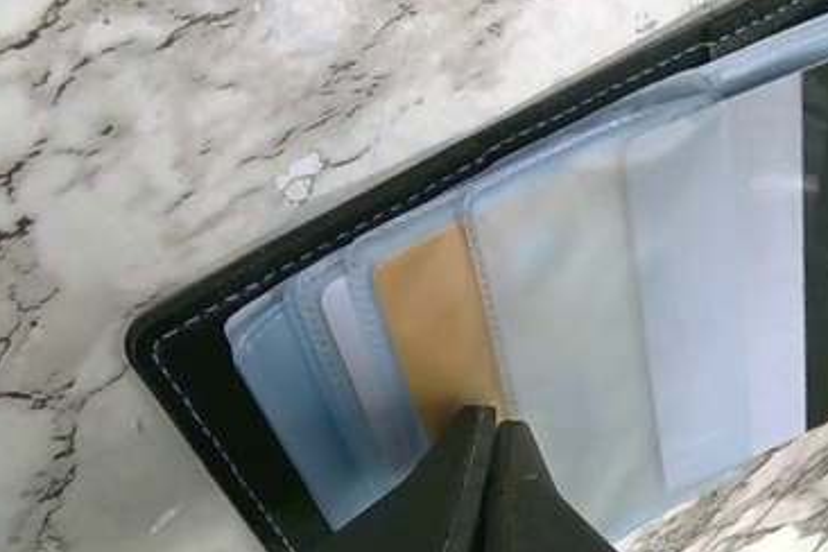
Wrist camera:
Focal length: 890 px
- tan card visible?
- Yep
